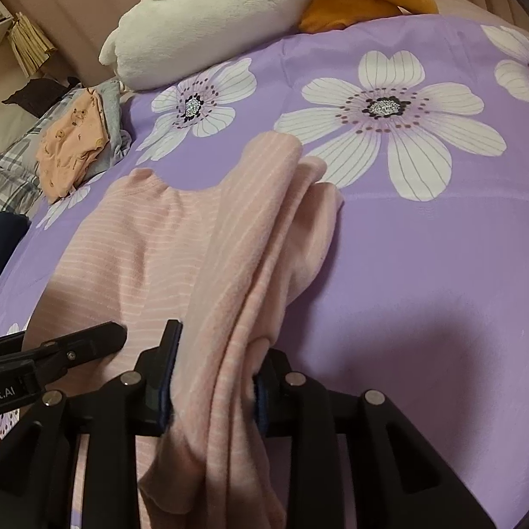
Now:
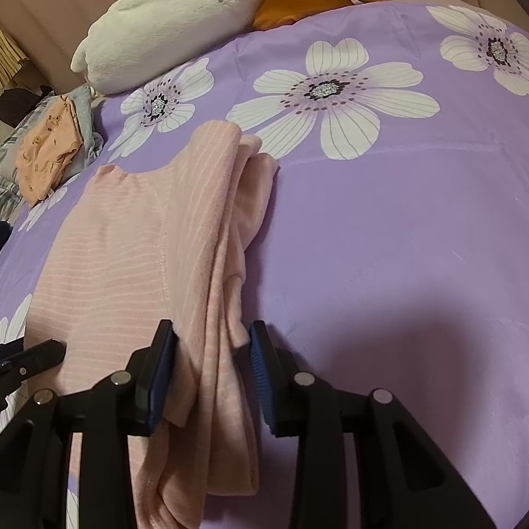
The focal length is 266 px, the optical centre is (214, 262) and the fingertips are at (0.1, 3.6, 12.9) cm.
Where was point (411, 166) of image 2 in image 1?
[486, 216]
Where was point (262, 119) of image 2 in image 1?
[318, 135]
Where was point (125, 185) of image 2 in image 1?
[165, 199]
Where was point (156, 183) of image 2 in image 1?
[202, 206]
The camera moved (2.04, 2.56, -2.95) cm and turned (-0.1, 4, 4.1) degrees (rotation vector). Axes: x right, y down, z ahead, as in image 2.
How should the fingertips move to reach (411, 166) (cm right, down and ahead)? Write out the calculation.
In image 1: (486, 216)
Lens distortion: too large to triangulate
Depth by eye ≈ 13.0 cm
Right of the camera ≈ 12.9 cm
Down from the camera ≈ -6.3 cm
From the fingertips = (right, down, depth) − fingertips = (12.9, -6.3, 13.0) − (0.1, 3.6, 12.9) = (12.8, -9.9, 0.1) cm
Between the fingers? no
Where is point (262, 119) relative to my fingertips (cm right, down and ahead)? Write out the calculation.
In image 1: (318, 135)
Lens distortion: too large to triangulate
Depth by eye ≈ 24.3 cm
Right of the camera ≈ 4.9 cm
Down from the camera ≈ -14.7 cm
From the fingertips = (right, down, depth) − fingertips = (4.9, -14.7, 24.3) − (0.1, 3.6, 12.9) = (4.8, -18.3, 11.4) cm
Between the fingers? no
